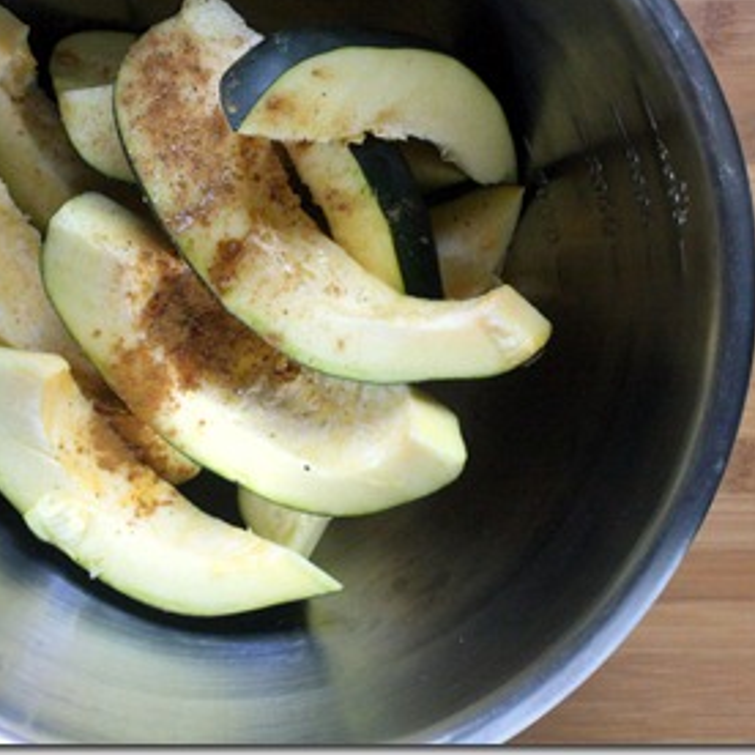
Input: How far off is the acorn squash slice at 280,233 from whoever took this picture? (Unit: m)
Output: 0.619 meters
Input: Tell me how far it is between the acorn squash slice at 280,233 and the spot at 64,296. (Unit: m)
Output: 0.054 meters
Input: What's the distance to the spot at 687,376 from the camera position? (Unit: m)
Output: 0.588 meters
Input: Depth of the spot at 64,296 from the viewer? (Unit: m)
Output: 0.620 meters
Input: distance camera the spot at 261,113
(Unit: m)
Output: 0.598 meters
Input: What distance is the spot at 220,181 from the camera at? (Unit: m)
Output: 0.616 meters
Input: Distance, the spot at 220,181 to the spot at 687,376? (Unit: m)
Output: 0.119 meters
